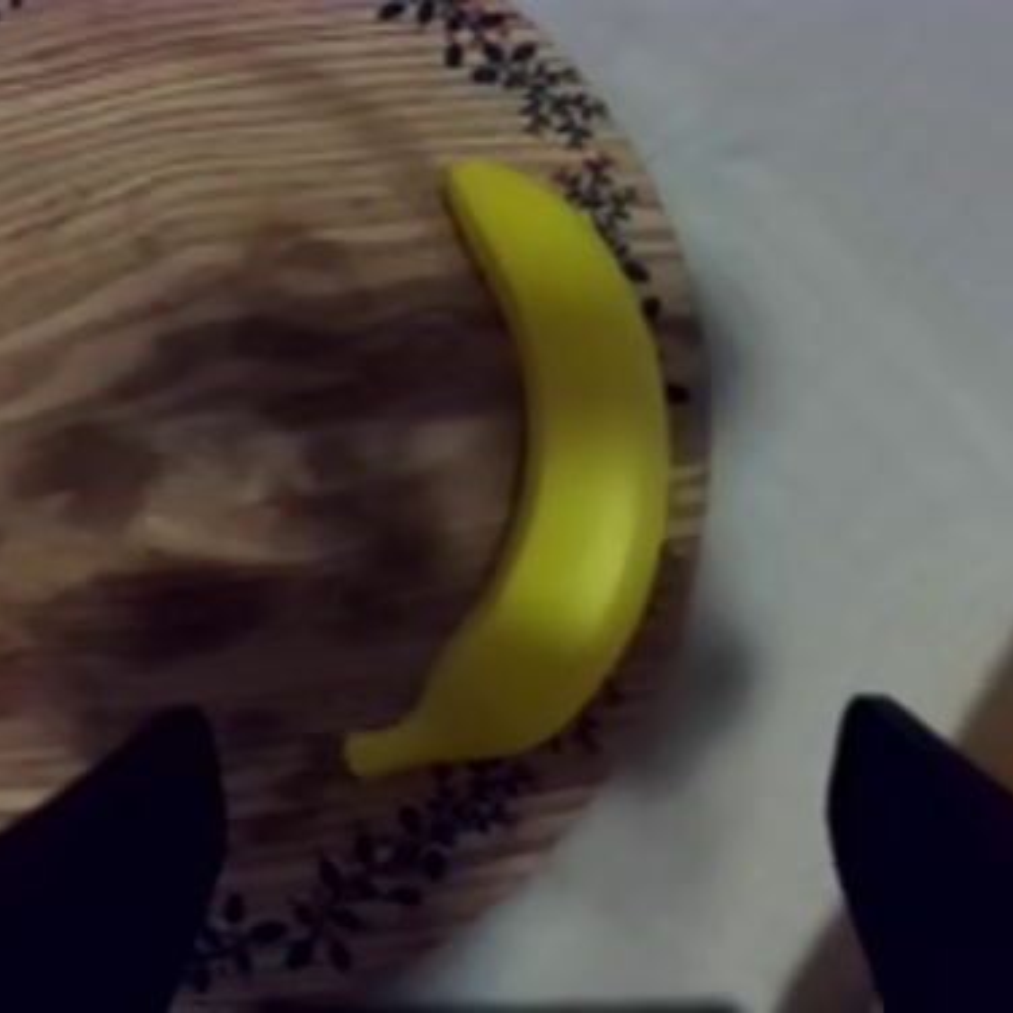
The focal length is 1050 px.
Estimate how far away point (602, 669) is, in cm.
22.9
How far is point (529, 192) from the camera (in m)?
0.235
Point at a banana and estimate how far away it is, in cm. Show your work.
Pixel: (529, 656)
Edge pixels: (482, 755), (580, 217)
Span in the image = √((580 − 482)² + (755 − 217)²) = 547 px
Real span ≈ 12.4 cm
Depth = focal length × real span ÷ span in the image = 1050 × 12.4 ÷ 547 = 23.8 cm
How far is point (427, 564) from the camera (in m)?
0.250
